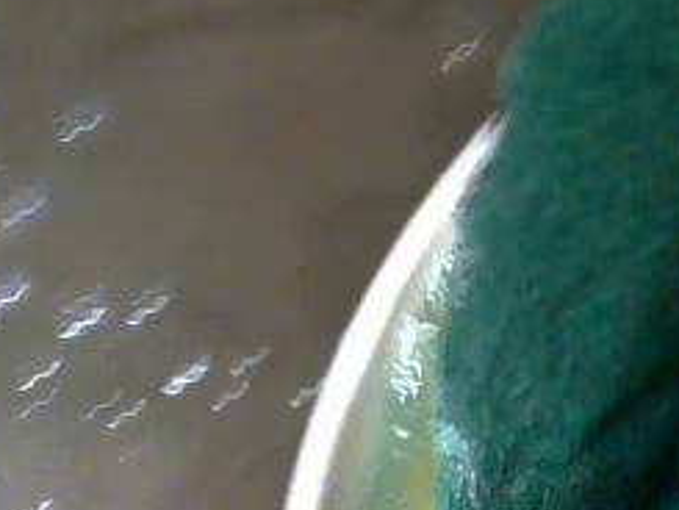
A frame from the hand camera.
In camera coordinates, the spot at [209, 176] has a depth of 11.9 centimeters.
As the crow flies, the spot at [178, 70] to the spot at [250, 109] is 1.0 centimeters.
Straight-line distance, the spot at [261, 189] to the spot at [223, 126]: 0.9 centimeters.
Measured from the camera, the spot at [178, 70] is 11.6 centimeters away.
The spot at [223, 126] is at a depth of 11.7 centimeters.
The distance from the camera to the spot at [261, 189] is 11.8 centimeters.
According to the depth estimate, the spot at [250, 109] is 11.5 centimeters from the camera.
